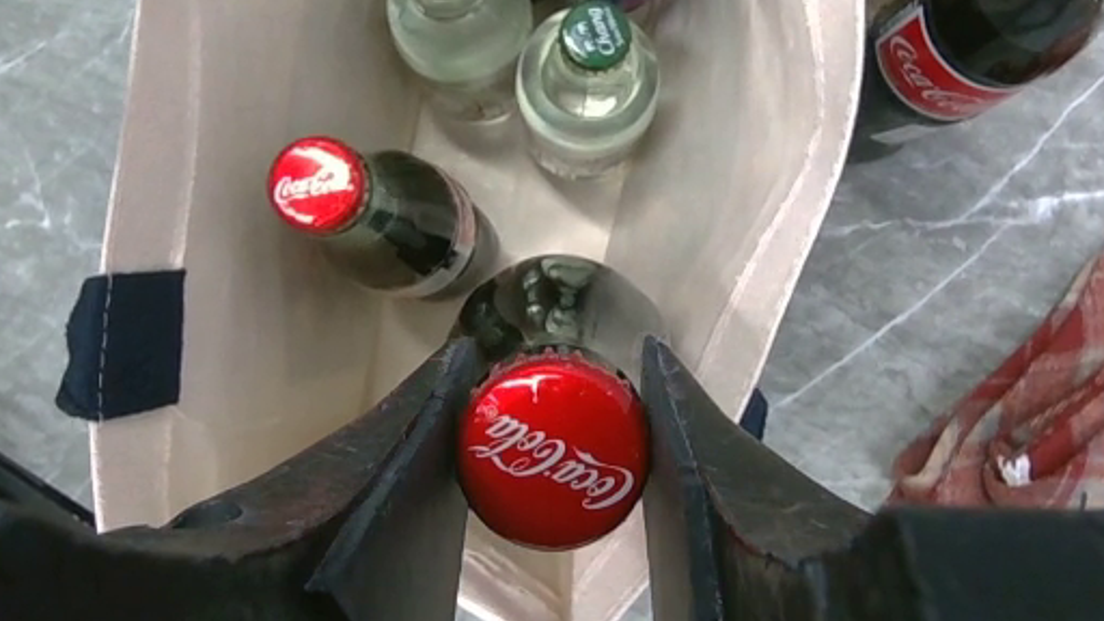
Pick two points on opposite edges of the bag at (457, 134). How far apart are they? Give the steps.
Physical size ~ 19.6 cm
Opposite edges: (123, 134), (848, 134)
Apparent size = 848 - 123 = 725 px
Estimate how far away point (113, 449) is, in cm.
21.9
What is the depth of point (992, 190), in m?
0.49
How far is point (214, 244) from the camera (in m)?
0.25
